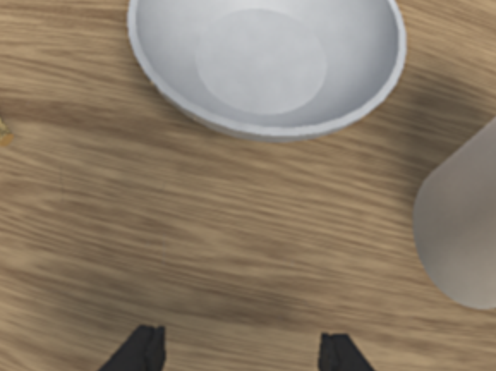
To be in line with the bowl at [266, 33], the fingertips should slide 1.0 centimetres right.
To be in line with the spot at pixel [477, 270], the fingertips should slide 8.2 centimetres right.
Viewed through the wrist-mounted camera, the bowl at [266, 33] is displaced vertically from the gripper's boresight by 10.4 centimetres up.
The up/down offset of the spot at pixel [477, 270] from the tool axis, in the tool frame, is 1.5 centimetres up.
